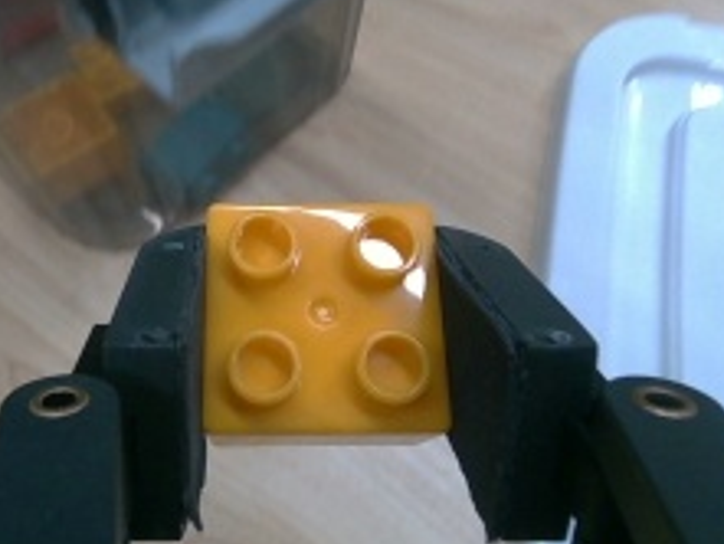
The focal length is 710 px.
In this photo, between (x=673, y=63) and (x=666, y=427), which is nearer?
(x=666, y=427)

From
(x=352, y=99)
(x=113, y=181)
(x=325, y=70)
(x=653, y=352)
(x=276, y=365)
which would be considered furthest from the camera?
(x=352, y=99)

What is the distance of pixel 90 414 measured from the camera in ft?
0.219

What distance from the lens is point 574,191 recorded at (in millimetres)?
234

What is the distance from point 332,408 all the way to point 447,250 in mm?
27

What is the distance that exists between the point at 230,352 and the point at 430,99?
7.45 inches

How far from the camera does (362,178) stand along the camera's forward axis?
0.243 metres

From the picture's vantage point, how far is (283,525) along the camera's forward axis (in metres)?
0.190

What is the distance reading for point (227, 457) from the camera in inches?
7.76

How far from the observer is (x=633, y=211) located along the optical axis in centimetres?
23.6

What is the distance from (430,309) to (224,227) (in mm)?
31

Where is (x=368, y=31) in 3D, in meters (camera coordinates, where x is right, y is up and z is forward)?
(0.002, 0.094, 0.276)

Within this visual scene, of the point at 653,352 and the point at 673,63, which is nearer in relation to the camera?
the point at 653,352

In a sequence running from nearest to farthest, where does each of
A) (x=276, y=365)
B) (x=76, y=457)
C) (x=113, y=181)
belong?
(x=76, y=457) → (x=276, y=365) → (x=113, y=181)

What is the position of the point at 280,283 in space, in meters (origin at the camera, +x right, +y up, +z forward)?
(-0.011, -0.002, 0.097)

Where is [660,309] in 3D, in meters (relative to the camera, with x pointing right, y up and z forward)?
(0.085, -0.011, 0.220)

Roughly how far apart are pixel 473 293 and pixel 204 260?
1.39 inches

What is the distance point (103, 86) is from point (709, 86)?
21.2cm

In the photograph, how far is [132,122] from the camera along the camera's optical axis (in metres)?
0.164

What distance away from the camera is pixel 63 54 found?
0.410 feet

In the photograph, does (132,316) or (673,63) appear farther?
(673,63)

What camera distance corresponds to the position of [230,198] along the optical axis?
0.237m

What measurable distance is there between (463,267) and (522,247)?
0.145 metres
